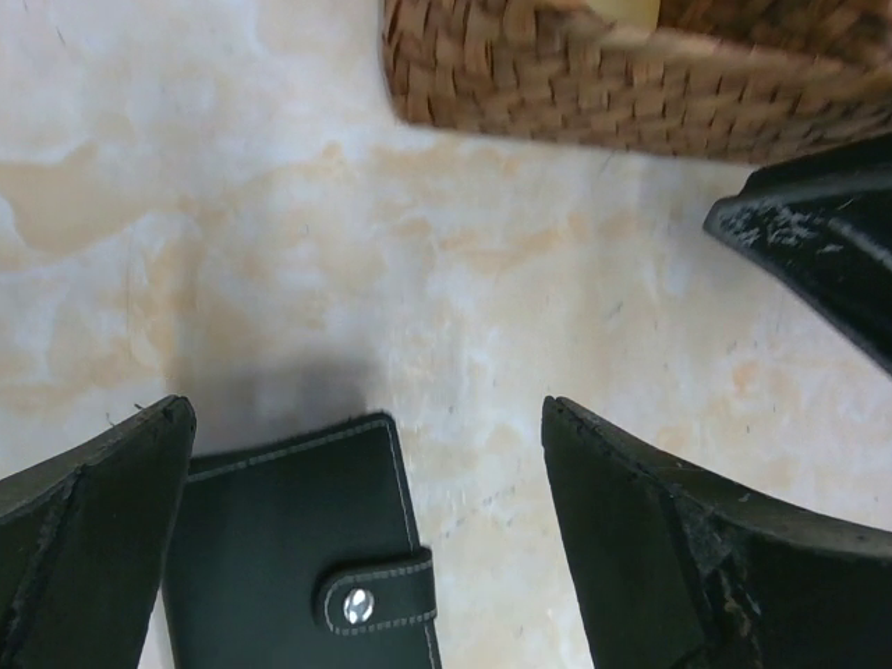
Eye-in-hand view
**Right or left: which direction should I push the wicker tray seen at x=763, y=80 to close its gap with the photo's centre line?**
Left

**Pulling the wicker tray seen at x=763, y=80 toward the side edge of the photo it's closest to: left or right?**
Right

